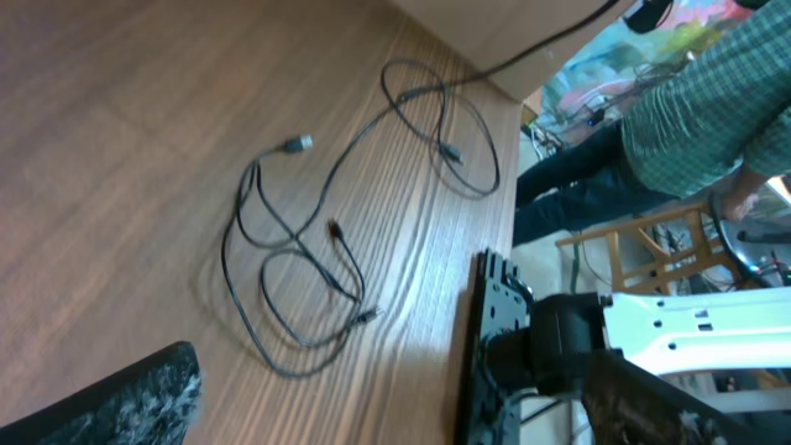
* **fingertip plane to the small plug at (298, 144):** 37.6 centimetres.
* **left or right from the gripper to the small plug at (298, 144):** Left.
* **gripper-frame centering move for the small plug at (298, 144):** Left: 11.1 centimetres and down: 4.7 centimetres.
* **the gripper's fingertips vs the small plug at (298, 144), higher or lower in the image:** Lower.
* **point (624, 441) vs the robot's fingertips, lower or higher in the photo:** Lower.
